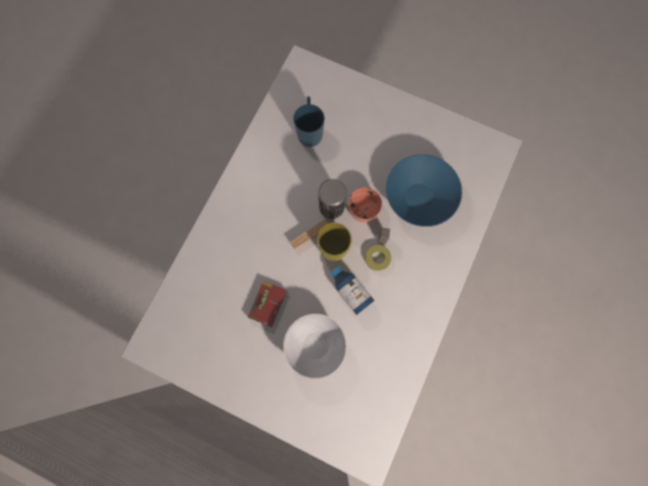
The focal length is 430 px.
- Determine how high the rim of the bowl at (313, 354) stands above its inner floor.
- 6.7 cm
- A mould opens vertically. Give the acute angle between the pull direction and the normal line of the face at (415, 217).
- 43°
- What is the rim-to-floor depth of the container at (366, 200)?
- 4.3 cm
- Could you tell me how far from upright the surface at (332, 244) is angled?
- 90°
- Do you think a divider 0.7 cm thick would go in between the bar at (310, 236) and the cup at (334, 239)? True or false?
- True
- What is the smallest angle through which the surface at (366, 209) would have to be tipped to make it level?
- 0°
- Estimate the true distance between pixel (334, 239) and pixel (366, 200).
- 13.0 cm
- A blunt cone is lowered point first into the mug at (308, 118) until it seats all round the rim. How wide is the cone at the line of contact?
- 7.6 cm
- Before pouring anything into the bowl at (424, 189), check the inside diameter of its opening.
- 18.4 cm
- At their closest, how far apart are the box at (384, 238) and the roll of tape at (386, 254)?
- 0.9 cm
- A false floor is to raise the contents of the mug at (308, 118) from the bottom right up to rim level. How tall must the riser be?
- 9.0 cm
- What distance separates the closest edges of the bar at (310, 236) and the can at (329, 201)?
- 0.8 cm
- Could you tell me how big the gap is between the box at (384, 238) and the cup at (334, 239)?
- 7.2 cm
